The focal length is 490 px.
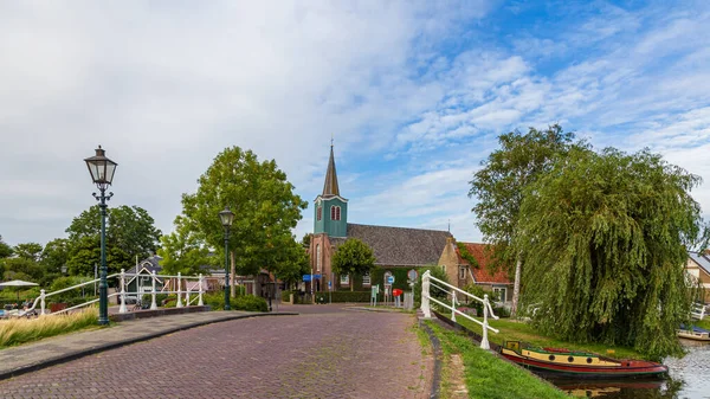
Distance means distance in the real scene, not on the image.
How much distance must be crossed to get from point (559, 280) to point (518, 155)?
15.2 metres

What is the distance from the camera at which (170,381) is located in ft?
22.6

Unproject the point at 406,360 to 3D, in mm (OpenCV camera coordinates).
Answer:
(930, 2906, 8820)

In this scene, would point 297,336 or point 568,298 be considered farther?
point 568,298

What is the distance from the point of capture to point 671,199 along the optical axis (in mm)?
17328

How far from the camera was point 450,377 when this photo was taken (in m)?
7.59

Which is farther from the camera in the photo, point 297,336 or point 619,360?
point 619,360

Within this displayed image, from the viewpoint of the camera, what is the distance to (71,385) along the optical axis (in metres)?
6.62

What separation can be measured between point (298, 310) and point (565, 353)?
2490 cm

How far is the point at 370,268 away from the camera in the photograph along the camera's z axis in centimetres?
5947

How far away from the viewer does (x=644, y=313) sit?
17219 millimetres

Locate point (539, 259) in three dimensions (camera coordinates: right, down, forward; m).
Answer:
(7.30, 2.39, 19.38)

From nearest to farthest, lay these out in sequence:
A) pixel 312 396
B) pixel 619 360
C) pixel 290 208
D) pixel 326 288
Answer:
1. pixel 312 396
2. pixel 619 360
3. pixel 290 208
4. pixel 326 288

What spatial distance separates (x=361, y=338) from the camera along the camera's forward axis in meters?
11.4

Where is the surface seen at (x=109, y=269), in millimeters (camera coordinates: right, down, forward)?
(-33244, 9453, 66125)

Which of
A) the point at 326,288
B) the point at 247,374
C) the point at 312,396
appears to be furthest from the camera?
the point at 326,288

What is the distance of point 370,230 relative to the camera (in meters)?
68.7

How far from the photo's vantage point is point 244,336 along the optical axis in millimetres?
11414

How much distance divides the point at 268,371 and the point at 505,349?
461 inches

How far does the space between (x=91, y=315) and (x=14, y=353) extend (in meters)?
3.96

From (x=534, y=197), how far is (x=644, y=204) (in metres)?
4.26

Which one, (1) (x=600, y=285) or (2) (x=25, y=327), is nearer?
(2) (x=25, y=327)

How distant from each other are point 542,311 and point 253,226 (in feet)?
54.9
